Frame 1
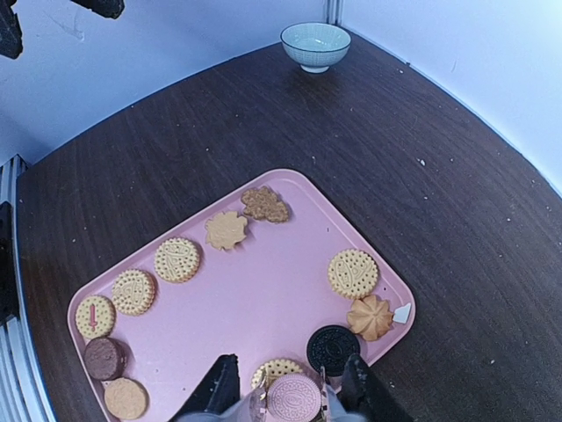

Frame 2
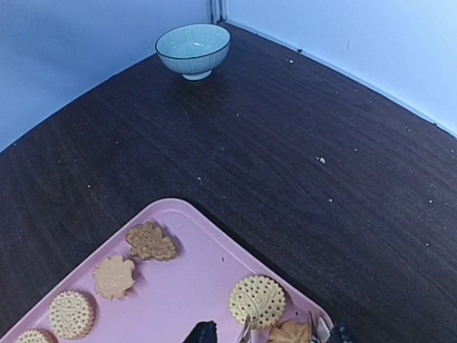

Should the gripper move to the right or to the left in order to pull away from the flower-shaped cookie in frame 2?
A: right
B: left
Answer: A: right
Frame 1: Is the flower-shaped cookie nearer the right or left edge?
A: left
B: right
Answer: B: right
